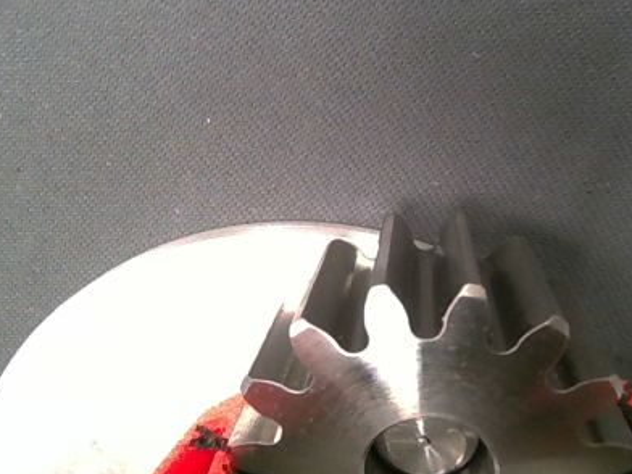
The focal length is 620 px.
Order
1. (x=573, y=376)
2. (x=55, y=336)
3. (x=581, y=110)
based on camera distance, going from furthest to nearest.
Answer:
(x=55, y=336), (x=581, y=110), (x=573, y=376)

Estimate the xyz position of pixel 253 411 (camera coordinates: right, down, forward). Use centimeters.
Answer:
(-0.8, 2.2, 7.8)

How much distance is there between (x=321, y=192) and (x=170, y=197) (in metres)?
0.027

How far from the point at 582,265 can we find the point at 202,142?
7.0cm

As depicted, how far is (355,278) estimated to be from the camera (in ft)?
0.299

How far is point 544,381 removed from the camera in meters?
0.067

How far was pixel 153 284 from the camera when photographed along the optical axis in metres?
0.112

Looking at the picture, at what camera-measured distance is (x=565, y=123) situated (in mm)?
98

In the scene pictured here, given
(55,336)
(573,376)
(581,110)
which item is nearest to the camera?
(573,376)

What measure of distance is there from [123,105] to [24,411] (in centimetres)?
6.2

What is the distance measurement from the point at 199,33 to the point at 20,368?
0.070 metres

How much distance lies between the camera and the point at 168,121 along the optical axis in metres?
0.109

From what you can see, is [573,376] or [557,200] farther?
[557,200]

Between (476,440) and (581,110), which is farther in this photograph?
(581,110)

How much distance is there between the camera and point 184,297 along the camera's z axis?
11.1 centimetres

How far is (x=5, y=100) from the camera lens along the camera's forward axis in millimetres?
112

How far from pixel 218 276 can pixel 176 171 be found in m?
0.020

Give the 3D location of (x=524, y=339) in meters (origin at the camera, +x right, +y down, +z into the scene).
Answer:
(0.023, 0.011, 0.065)

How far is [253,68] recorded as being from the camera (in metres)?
0.104

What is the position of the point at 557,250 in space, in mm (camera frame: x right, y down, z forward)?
(42, 2, 104)

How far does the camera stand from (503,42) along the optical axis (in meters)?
0.096

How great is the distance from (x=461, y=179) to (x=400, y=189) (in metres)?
0.011

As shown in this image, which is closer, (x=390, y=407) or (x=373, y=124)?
(x=390, y=407)
